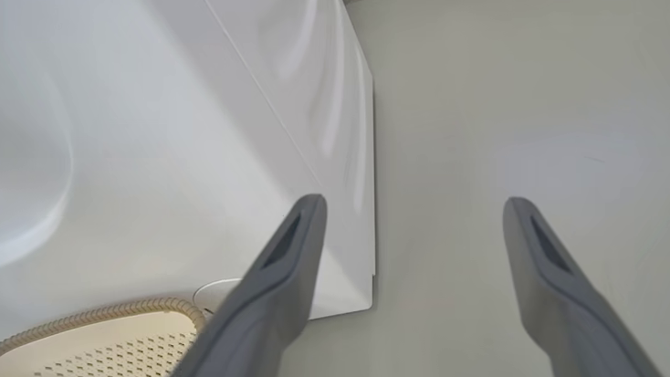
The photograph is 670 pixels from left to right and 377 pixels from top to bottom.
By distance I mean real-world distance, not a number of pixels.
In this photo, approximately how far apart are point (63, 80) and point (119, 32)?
0.174 feet

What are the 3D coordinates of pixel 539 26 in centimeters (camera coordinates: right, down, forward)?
(31.8, -25.2, 63.3)

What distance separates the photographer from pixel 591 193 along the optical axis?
0.427m

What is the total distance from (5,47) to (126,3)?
0.306 feet

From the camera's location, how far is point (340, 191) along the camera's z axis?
1.389 ft

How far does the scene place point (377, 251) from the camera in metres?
0.497

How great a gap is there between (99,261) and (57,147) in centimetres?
12.1

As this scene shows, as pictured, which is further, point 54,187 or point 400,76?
point 400,76

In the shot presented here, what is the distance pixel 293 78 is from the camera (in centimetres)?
36.9

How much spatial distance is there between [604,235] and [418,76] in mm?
374

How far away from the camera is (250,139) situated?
0.285 meters

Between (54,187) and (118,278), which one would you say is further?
(118,278)

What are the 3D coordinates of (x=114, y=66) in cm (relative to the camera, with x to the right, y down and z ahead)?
(-11.5, -6.5, 24.5)

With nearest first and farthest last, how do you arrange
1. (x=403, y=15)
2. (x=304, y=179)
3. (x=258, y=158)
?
(x=258, y=158) → (x=304, y=179) → (x=403, y=15)

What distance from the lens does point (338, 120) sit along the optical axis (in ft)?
1.525

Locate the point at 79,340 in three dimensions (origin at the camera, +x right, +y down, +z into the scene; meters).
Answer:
(-0.232, 0.139, 0.461)

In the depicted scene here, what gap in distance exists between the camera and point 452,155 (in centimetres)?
54.1

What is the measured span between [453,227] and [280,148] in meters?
0.236

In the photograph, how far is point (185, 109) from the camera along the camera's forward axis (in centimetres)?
26.3

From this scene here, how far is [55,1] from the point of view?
0.220m

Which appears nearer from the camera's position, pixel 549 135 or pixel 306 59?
pixel 306 59

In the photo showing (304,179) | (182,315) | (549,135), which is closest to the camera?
(304,179)

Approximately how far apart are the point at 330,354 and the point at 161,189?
0.760ft
